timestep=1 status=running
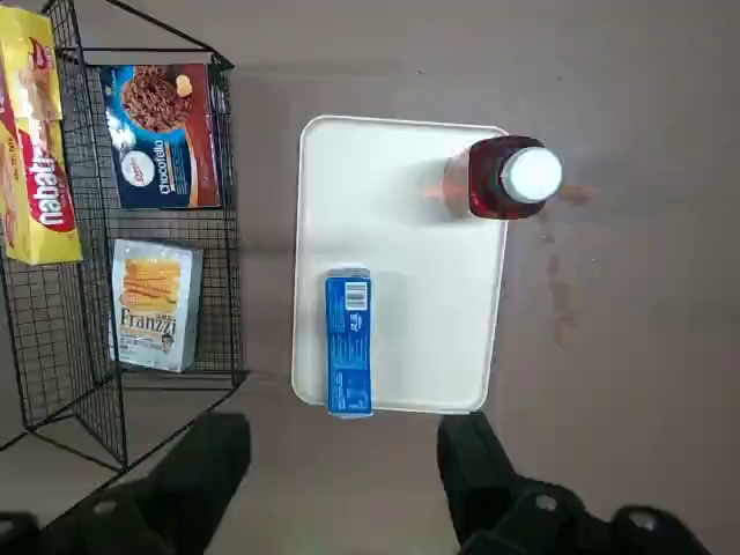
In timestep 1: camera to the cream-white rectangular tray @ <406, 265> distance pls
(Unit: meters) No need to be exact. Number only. 0.59
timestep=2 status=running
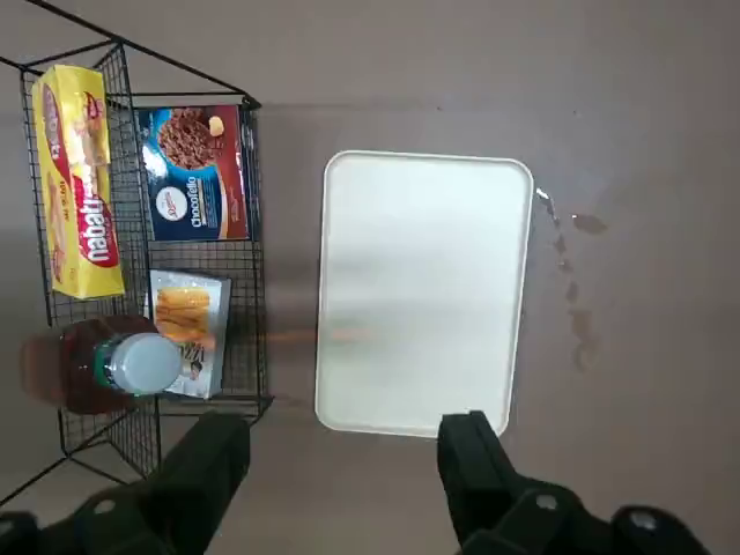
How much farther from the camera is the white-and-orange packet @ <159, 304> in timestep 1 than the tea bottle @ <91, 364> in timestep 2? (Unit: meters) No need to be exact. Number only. 0.24
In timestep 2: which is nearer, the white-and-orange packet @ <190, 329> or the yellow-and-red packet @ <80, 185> yellow-and-red packet
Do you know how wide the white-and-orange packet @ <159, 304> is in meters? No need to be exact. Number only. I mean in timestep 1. 0.10
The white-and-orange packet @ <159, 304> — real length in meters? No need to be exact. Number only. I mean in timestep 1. 0.16
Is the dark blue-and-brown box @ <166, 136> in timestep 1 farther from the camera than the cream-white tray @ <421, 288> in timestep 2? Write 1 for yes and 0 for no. 0
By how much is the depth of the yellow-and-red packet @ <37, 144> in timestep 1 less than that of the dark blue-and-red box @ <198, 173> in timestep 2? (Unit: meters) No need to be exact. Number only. 0.18
